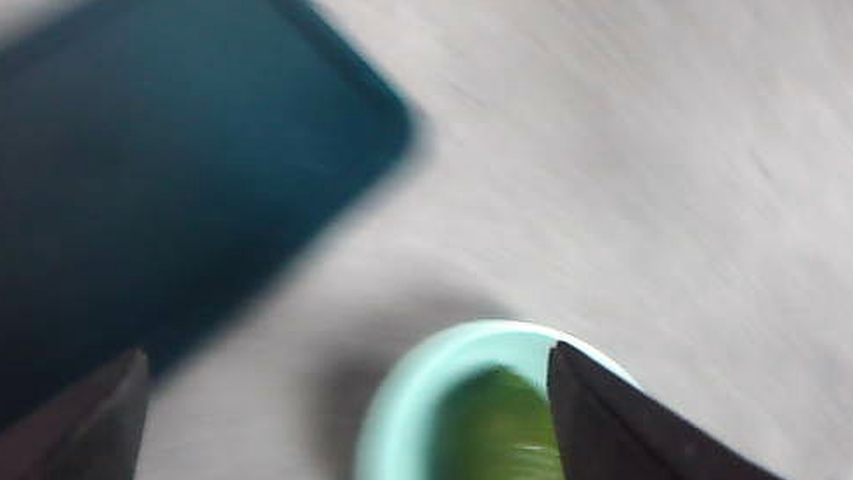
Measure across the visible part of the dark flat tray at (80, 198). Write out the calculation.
Actual size ≈ 16.1 cm
Edges: (12, 37), (190, 354)
Size in the image = √((190 - 12)² + (354 - 37)²) = 364 px
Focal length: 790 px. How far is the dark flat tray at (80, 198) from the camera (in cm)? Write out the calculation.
Distance = focal length × actual size / size in the image = 790 × 16.1 / 364 = 34.9 cm
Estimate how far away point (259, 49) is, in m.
0.373
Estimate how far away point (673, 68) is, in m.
0.429
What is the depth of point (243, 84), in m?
0.364
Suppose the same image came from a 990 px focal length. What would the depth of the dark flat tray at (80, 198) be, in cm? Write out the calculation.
Distance = focal length × actual size / size in the image = 990 × 16.1 / 364 = 43.8 cm
